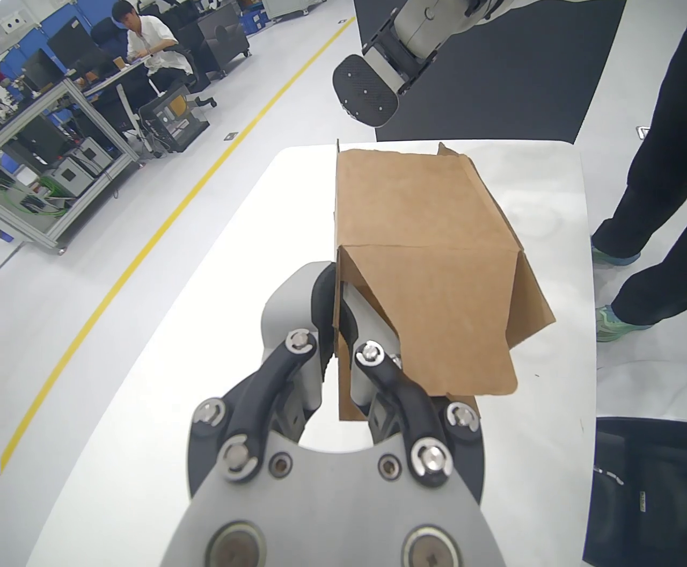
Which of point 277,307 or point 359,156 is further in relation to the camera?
point 359,156

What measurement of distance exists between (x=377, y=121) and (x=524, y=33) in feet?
2.777

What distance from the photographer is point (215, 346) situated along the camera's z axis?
0.390m

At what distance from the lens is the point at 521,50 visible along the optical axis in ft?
2.190

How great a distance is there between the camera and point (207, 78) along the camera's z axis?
340.2 centimetres

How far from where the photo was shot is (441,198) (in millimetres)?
128

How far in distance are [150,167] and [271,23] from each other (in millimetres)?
4530

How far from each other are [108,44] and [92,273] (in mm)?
3060

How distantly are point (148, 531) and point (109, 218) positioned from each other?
2.732m

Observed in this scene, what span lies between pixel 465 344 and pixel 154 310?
1.690 meters

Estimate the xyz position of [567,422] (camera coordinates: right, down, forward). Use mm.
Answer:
(221, 129, 226)

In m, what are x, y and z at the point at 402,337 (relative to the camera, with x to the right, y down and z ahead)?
(0.023, 0.018, 0.089)

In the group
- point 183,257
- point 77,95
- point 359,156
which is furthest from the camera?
point 77,95

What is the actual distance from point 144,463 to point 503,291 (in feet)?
1.505

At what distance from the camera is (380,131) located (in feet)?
3.566

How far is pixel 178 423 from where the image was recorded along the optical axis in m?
0.341

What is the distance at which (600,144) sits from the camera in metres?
1.204

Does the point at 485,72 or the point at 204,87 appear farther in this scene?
the point at 204,87

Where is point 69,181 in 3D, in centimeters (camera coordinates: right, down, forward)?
(-231.5, -91.8, 205.7)

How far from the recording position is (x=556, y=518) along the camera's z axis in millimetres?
193

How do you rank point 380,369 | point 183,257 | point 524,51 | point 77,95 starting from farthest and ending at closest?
point 77,95 > point 183,257 > point 524,51 > point 380,369

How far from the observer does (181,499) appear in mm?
288

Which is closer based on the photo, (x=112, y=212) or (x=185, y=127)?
(x=112, y=212)
